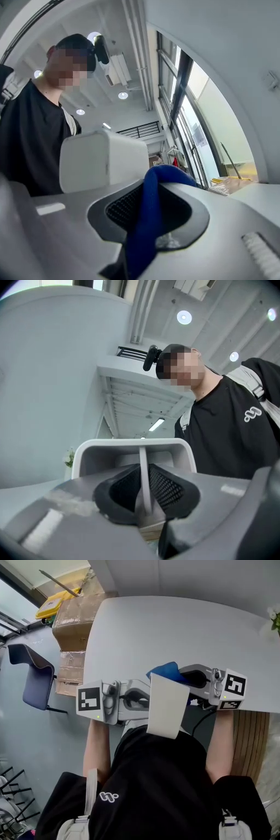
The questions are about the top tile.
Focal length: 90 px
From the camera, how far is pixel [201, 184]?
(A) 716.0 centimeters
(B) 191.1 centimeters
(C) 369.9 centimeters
(B) 191.1 centimeters
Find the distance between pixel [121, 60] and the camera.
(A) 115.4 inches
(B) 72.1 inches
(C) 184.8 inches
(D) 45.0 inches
(A) 115.4 inches
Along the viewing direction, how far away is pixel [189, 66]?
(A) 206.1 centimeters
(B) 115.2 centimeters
(B) 115.2 centimeters
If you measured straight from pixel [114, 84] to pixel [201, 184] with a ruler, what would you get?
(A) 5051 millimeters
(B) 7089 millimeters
(A) 5051 millimeters
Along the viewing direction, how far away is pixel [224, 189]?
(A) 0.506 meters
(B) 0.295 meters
(A) 0.506 meters
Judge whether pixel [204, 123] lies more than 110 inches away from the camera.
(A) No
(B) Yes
(A) No
